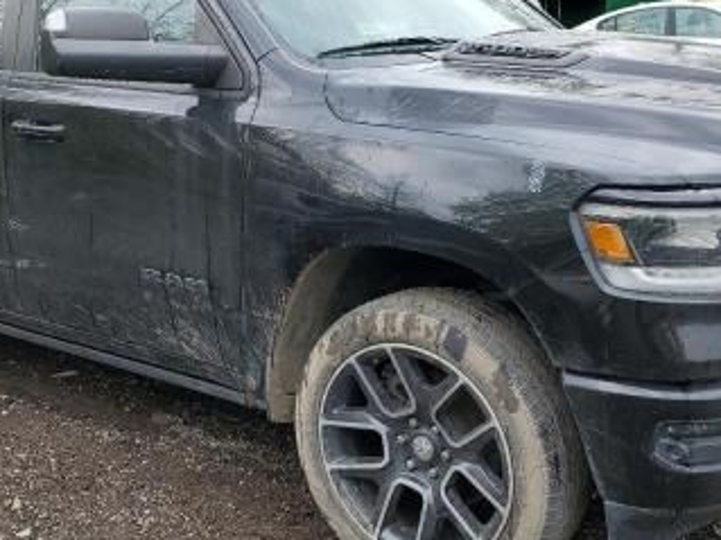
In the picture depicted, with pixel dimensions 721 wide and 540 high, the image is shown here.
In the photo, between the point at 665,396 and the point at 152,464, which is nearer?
the point at 665,396

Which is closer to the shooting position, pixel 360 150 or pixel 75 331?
pixel 360 150

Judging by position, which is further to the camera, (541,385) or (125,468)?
(125,468)

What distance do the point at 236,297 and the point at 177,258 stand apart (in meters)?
0.25

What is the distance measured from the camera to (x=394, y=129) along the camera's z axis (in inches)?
114

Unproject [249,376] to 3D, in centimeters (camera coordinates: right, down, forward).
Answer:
(-34, 32, 335)

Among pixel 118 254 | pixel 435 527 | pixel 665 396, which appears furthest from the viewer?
pixel 118 254

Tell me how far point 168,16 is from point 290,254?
0.94 metres

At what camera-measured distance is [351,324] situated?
119 inches

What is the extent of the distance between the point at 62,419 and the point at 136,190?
4.12 feet

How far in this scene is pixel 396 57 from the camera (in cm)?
336

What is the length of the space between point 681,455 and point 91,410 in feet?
8.35

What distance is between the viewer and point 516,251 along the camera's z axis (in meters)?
2.64

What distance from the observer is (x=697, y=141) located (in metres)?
2.57

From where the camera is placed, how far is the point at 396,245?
2876mm

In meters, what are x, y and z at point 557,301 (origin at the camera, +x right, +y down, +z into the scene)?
(0.46, 0.07, 2.61)

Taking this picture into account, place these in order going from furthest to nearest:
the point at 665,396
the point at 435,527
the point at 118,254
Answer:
1. the point at 118,254
2. the point at 435,527
3. the point at 665,396

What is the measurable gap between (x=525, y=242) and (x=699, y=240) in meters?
0.39

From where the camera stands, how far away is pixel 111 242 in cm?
354

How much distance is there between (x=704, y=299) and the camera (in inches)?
98.0

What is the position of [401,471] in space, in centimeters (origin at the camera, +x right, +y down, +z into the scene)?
(11, 55, 304)

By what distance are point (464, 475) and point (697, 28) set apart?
1387cm

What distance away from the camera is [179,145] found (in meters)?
3.30
